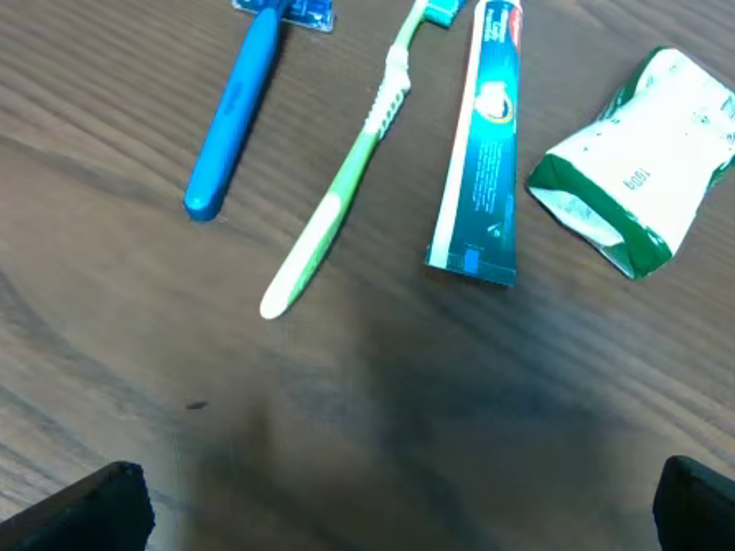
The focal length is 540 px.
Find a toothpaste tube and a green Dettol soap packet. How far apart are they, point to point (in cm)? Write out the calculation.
Toothpaste tube: pixel (472, 246), depth ≈ 19.1 cm
Green Dettol soap packet: pixel (622, 180), depth ≈ 18.3 cm
Difference in the image plane ≈ 5.5 cm
Depth difference = 19.1 - 18.3 = 0.8 cm
Straight-line distance = √(difference in the image plane² + depth difference²) = √(5.5² + 0.8²) = 5.6 cm
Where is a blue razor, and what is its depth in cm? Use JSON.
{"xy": [205, 198], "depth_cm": 18.3}
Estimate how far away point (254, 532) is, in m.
0.155
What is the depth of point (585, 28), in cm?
25.5
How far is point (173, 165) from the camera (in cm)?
19.6
